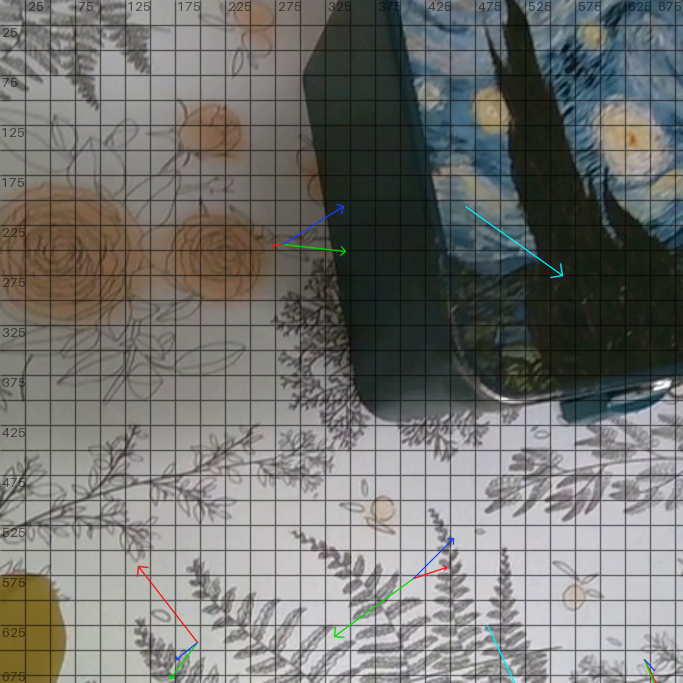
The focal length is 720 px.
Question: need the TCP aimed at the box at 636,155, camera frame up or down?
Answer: up

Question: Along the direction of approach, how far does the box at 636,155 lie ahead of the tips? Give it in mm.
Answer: about 115 mm

